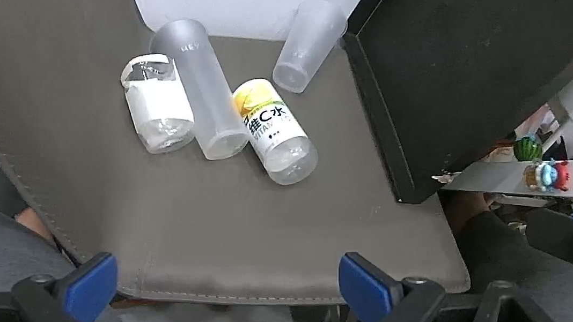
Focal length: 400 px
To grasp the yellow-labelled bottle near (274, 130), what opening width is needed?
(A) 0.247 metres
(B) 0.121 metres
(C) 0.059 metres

(C)

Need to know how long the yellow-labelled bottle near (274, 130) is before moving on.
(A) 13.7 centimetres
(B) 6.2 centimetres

(A)

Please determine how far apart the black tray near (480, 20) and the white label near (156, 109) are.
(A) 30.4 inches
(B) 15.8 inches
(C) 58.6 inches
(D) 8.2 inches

(B)

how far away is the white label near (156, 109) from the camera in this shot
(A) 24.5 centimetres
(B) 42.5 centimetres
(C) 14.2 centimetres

(B)

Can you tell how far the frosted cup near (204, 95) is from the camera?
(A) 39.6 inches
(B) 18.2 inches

(B)

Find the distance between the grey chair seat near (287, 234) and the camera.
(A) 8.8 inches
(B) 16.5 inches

(B)

